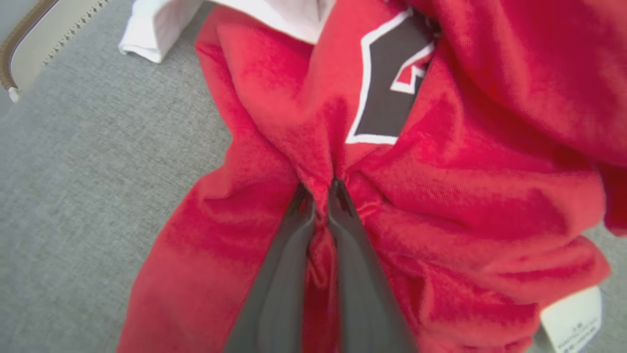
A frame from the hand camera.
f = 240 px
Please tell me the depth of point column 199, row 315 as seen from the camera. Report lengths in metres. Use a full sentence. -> Point column 199, row 315 has a depth from the camera of 0.084 m.
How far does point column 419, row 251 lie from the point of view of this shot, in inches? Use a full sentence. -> Point column 419, row 251 appears at a camera distance of 3.3 in.
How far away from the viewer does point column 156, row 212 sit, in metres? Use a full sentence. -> From the lens, point column 156, row 212 is about 0.096 m away.
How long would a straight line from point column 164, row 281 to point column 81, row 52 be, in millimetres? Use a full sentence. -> The distance separating point column 164, row 281 and point column 81, row 52 is roughly 118 mm.
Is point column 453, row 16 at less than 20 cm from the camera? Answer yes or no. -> Yes.
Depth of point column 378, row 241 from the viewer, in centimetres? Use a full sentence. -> The estimated depth of point column 378, row 241 from the camera is 8.8 cm.
